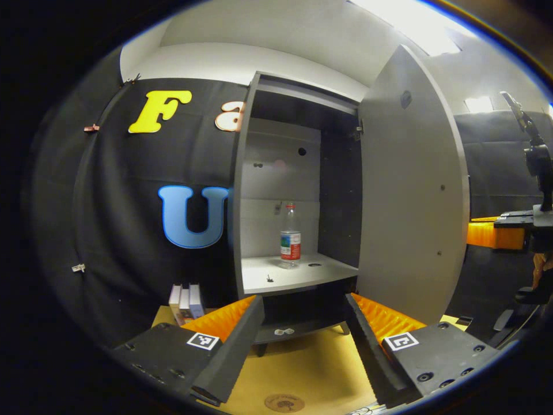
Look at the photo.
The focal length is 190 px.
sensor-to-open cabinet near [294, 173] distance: 721 millimetres
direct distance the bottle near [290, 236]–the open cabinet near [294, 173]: 305 millimetres
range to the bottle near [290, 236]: 561 millimetres
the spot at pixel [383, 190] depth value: 416 millimetres
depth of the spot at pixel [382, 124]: 405 millimetres
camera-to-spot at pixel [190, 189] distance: 727 millimetres
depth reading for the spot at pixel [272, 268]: 522 millimetres
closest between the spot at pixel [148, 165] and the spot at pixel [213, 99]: the spot at pixel [148, 165]
